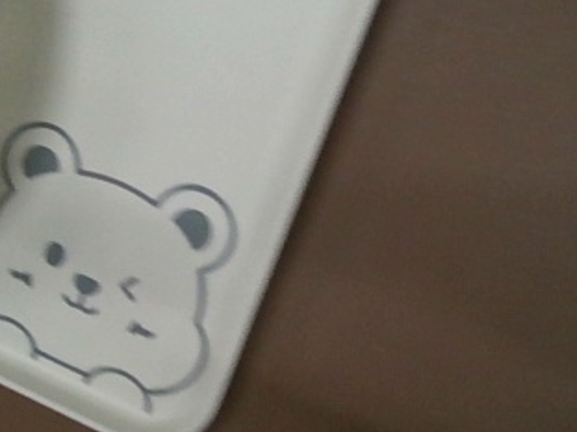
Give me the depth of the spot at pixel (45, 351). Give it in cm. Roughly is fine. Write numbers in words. thirty centimetres
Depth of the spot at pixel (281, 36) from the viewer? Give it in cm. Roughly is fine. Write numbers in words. twenty-six centimetres
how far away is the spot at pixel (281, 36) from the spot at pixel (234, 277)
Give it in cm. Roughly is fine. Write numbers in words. nine centimetres
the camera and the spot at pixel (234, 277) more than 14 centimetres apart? yes
